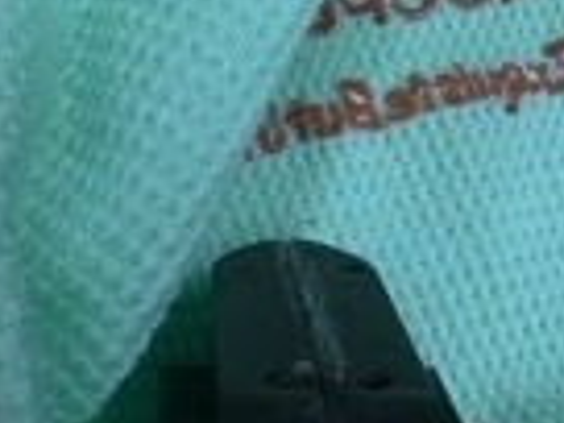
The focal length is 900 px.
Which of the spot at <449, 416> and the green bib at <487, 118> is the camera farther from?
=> the green bib at <487, 118>
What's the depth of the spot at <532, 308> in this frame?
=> 116 mm
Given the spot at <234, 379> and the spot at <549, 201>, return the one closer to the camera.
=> the spot at <234, 379>
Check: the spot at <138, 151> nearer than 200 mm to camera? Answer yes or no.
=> yes
